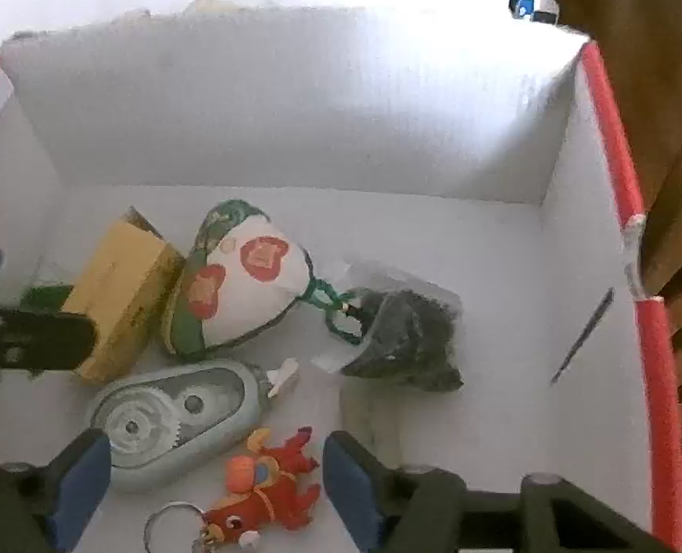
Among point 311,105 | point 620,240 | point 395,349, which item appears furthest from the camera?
point 311,105

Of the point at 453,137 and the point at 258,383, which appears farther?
the point at 453,137

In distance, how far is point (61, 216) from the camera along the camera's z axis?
0.996 ft

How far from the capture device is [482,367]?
24.9cm

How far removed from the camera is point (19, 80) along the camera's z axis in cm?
24.8

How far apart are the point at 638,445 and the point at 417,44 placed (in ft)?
0.558

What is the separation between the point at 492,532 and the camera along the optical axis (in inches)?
3.42

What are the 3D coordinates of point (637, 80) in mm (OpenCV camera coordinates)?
(898, -573, 1495)

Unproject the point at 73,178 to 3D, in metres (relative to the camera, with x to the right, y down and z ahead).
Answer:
(-0.152, -0.059, 0.308)

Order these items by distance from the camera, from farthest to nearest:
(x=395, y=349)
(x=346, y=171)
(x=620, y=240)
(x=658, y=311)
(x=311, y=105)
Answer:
(x=346, y=171), (x=311, y=105), (x=395, y=349), (x=620, y=240), (x=658, y=311)

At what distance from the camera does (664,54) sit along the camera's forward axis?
1573 mm

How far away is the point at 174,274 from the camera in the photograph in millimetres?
248

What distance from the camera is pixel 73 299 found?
0.233m

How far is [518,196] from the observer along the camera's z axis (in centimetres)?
28.8

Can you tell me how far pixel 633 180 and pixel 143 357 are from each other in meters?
0.213

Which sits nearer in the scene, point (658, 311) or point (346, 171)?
point (658, 311)

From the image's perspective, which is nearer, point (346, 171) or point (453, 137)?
point (453, 137)

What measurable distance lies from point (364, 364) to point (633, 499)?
0.377 ft

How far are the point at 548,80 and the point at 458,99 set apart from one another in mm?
42

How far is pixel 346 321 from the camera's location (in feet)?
0.848

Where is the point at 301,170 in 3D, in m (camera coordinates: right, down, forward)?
(-0.019, -0.054, 0.294)

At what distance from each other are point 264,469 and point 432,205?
0.510 feet

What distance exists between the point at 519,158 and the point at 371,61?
0.283 ft
